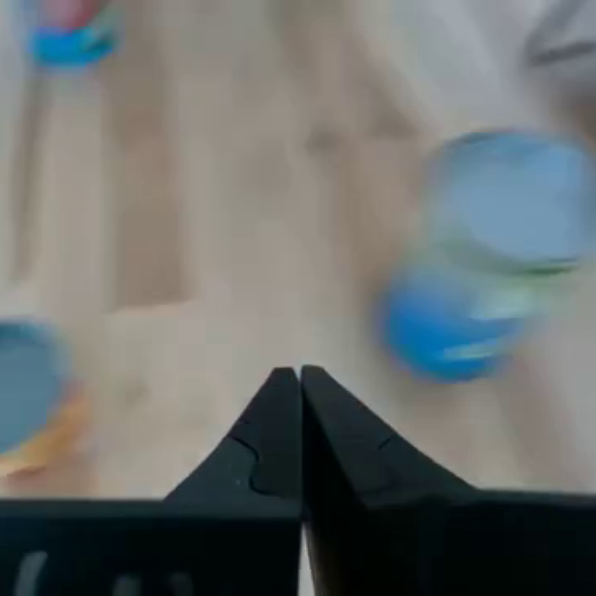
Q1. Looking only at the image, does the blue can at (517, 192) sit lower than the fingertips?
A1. No

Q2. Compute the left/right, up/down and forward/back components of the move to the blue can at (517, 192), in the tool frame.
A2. Right: 9.4 centimetres, then up: 2.3 centimetres, then forward: 10.7 centimetres

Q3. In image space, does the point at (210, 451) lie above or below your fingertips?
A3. Below

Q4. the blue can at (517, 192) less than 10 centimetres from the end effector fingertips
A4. No

